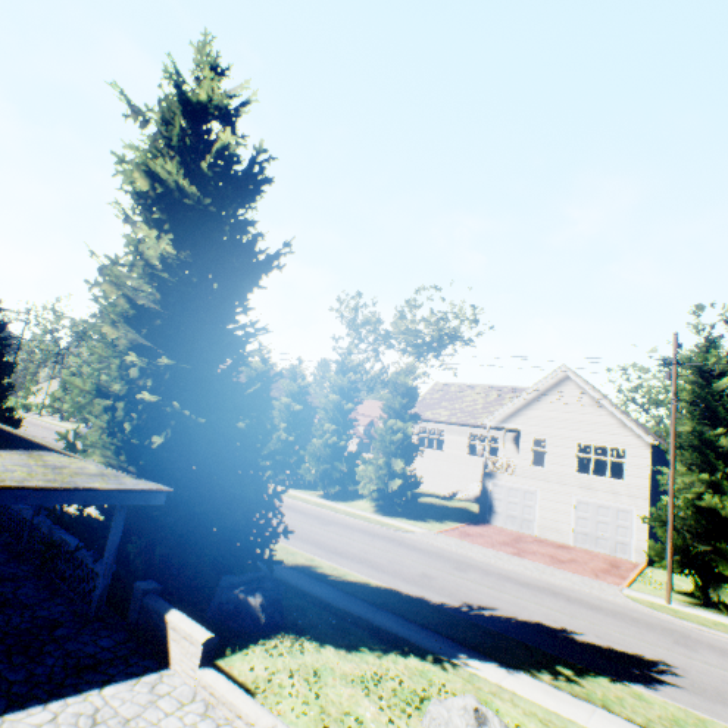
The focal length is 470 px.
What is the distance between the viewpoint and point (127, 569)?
12297 mm

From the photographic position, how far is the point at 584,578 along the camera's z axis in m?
23.4

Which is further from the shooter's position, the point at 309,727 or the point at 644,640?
the point at 644,640

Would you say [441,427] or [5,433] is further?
[441,427]

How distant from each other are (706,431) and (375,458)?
748 inches

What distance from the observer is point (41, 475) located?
31.1 feet

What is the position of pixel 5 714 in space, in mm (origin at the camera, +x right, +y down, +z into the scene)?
(-5377, 5218, 7165)

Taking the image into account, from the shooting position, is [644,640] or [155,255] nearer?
[155,255]

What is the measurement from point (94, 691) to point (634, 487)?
29.1 m

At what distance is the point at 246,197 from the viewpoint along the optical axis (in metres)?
13.5

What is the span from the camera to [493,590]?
1862 cm

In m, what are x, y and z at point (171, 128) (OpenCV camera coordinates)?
(-4.89, -5.98, 11.52)

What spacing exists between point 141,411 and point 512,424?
27.5m

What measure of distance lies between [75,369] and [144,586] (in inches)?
2907

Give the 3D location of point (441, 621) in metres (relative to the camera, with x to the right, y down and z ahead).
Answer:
(2.23, 7.39, 14.03)

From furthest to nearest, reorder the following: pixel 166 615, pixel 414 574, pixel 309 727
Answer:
pixel 414 574, pixel 166 615, pixel 309 727

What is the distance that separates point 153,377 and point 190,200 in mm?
4702

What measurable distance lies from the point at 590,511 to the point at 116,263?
1151 inches

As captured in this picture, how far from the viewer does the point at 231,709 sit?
8.06 metres

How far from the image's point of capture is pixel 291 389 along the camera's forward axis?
40.3 metres

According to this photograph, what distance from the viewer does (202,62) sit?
1255 centimetres

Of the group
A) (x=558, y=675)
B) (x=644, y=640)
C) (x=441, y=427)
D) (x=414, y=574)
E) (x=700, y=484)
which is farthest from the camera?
(x=441, y=427)

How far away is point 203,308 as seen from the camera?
487 inches
